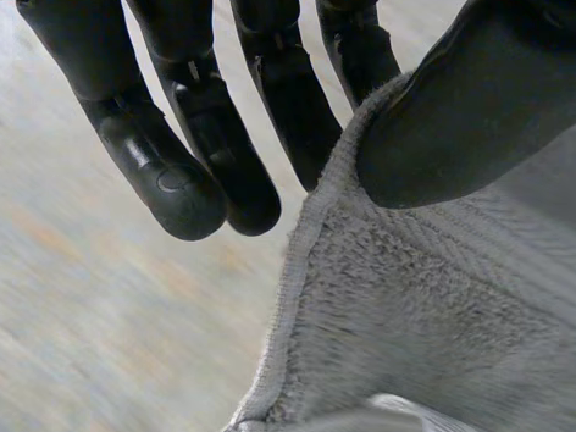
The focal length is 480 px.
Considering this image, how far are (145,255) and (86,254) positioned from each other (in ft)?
0.23

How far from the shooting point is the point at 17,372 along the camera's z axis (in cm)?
55.3

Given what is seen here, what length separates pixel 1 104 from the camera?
60.7cm

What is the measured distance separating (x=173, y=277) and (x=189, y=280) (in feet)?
0.06

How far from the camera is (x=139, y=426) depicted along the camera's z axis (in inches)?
20.71

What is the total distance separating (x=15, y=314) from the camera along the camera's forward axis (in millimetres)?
567

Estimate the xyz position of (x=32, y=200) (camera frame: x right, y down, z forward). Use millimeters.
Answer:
(-300, -17, 588)

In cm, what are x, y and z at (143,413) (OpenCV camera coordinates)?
(-15.9, 21.7, 52.9)

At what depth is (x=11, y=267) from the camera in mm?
577

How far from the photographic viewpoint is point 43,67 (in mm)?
617

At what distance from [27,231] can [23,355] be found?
0.14 metres

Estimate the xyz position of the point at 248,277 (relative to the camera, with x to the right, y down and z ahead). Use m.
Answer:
(-0.044, 0.070, 0.548)

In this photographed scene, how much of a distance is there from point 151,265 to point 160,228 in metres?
0.04

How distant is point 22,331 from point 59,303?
0.167 ft

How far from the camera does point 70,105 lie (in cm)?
60.9

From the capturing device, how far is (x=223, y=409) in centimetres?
52.0

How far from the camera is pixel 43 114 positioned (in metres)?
0.61

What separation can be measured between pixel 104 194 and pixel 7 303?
16.5 cm
